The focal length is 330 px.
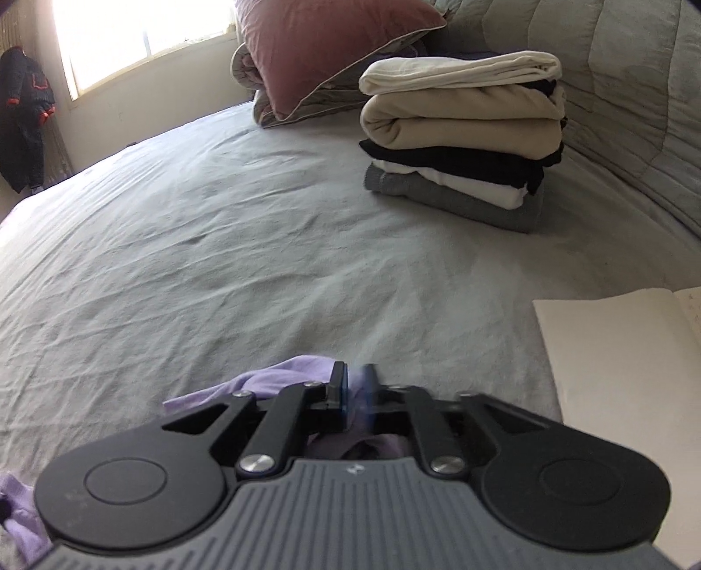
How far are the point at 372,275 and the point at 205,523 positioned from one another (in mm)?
252

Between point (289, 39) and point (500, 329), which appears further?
point (289, 39)

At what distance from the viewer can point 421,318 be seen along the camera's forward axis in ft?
0.779

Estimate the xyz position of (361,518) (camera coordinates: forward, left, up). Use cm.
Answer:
(4.2, -0.1, -3.5)

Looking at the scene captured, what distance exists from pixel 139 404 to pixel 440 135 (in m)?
0.344

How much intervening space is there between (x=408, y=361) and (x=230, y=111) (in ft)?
4.421

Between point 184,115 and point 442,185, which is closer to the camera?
point 442,185

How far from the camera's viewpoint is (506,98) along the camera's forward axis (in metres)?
0.208

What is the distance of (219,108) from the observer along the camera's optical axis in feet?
6.446

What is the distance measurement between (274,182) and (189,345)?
0.291 m

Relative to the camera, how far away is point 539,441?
0.185 ft

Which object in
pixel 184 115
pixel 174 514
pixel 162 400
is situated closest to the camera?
pixel 174 514

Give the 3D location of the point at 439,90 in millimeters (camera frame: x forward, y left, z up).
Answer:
(236, -75, 173)

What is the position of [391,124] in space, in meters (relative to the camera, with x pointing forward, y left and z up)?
(0.295, -0.038, 0.167)

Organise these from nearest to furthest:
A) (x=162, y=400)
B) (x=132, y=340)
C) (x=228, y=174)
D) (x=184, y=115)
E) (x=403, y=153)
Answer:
(x=162, y=400)
(x=132, y=340)
(x=403, y=153)
(x=228, y=174)
(x=184, y=115)

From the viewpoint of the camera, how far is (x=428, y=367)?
204 millimetres

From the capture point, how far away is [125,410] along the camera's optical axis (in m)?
0.197

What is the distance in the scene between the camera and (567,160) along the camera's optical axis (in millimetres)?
382

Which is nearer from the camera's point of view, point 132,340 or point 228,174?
point 132,340

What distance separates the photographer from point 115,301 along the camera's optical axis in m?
0.305

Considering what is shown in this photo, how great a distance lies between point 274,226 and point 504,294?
25.6cm

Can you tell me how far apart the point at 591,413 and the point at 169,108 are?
2658 mm

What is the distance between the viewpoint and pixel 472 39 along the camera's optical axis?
53.4cm
